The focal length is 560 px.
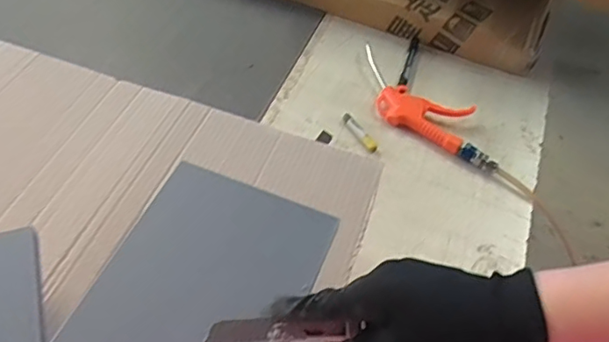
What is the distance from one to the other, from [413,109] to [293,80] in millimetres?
187

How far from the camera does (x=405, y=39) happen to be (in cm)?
93.3

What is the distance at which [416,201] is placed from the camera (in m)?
0.730

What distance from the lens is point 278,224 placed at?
46.6cm

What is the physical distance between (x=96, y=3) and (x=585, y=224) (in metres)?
1.376

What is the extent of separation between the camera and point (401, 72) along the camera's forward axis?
864 mm

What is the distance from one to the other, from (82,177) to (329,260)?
0.261 meters

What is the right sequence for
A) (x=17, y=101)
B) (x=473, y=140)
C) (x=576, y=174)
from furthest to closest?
(x=576, y=174)
(x=473, y=140)
(x=17, y=101)

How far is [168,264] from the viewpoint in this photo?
1.532 ft

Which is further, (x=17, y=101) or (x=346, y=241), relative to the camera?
(x=17, y=101)

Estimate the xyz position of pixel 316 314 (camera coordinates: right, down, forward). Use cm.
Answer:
(0.8, 9.9, 38.4)

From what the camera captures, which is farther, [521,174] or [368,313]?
[521,174]

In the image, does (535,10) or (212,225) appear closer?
(212,225)

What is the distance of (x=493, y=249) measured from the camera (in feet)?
2.270

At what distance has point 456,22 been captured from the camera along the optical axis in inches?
35.34

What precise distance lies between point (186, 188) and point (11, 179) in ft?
0.645

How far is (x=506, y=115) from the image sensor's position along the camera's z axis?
2.753ft

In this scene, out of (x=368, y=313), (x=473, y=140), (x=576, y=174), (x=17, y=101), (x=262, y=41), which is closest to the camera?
(x=368, y=313)

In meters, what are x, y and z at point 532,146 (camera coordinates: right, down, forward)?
(0.330, -0.035, 0.805)

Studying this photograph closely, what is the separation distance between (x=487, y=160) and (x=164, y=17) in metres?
0.568

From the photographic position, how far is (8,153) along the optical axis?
566 millimetres

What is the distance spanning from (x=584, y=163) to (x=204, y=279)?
1.509 m

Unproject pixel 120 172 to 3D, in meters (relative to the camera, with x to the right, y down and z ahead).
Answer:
(-0.189, 0.001, 0.573)
